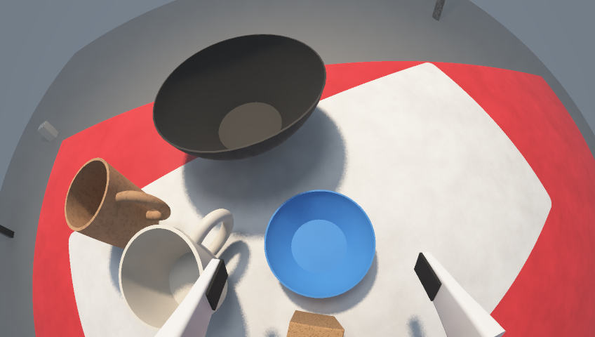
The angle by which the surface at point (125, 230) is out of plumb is 1 deg.
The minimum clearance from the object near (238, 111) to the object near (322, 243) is 4.3 cm.
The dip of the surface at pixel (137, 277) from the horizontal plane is 87 deg.
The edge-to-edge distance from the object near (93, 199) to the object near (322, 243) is 8.8 cm.
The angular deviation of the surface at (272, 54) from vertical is 28 deg.
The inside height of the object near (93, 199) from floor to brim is 7.9 cm.
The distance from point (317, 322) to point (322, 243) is 7.4 cm.
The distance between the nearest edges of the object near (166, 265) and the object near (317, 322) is 5.5 cm.
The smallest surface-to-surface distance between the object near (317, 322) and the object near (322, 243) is 1.5 cm.
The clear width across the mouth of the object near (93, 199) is 6.6 cm.
